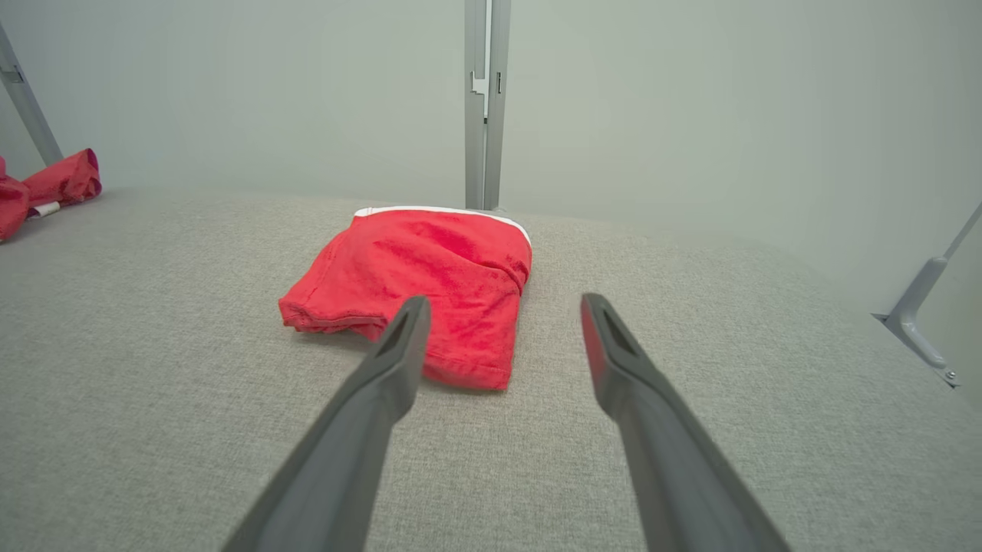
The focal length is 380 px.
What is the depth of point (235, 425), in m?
0.210
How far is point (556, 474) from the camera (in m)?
0.197
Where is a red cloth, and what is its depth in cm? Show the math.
Position in the image: (451, 257)
Endpoints: (310, 269), (518, 308)
Apparent span = sqrt((518 - 310)**2 + (308 - 269)**2) = 212 px
Real span ~ 15.7 cm
Distance = focal length * real span / apparent span = 380 * 15.7 / 212 = 28.1 cm
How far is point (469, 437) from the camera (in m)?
0.211
